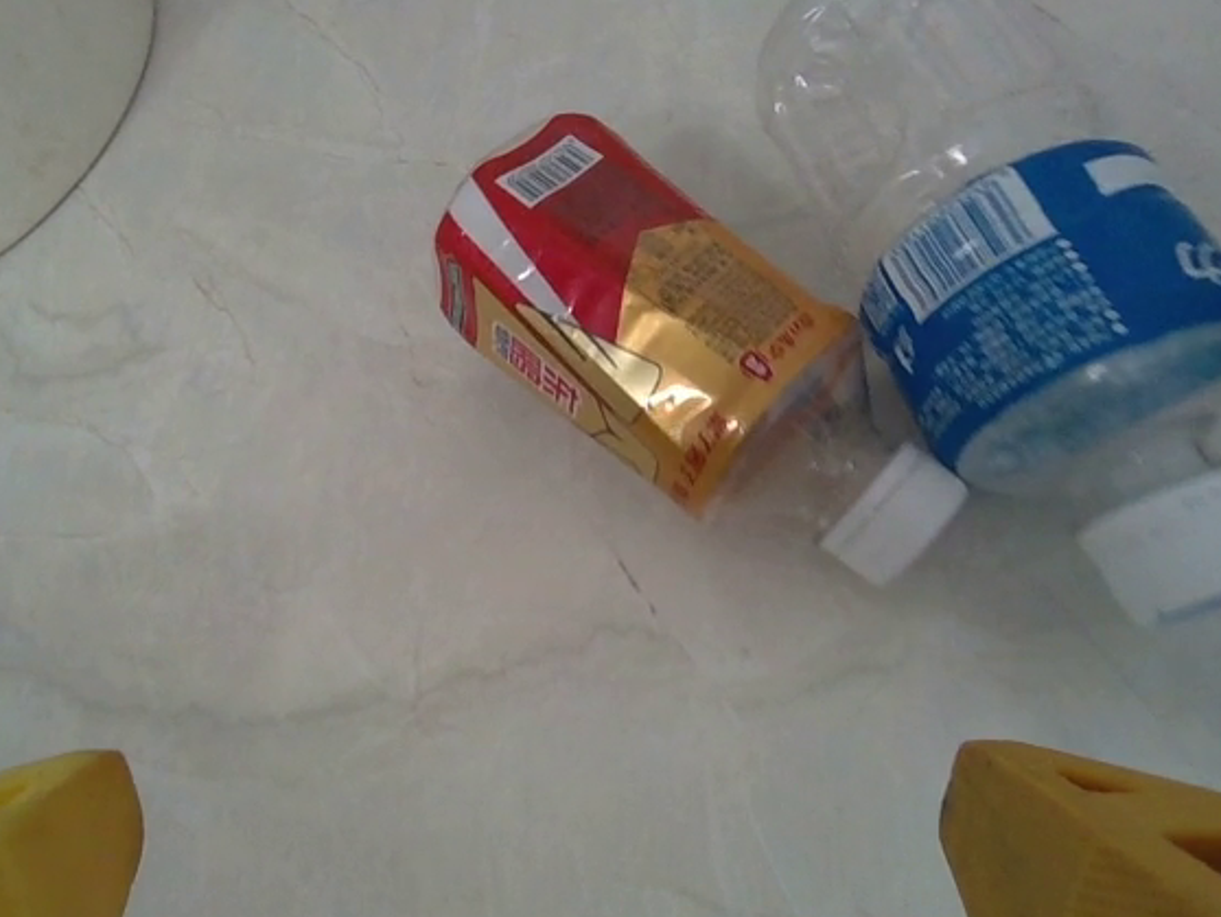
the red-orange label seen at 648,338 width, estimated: 0.055 m.
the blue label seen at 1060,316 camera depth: 0.157 m.
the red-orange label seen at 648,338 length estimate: 0.094 m.
